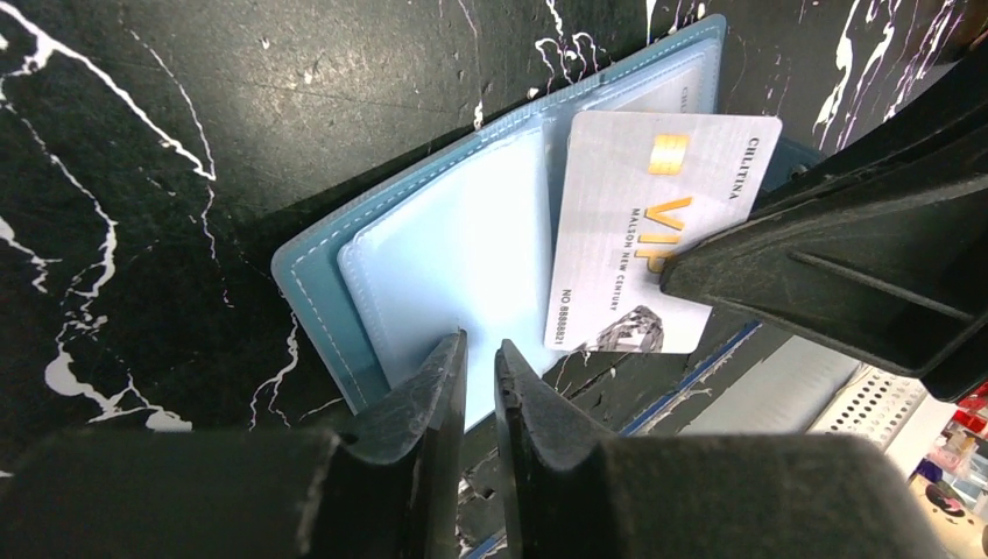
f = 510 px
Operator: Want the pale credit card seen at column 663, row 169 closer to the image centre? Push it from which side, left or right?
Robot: right
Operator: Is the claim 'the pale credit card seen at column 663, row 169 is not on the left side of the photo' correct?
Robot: yes
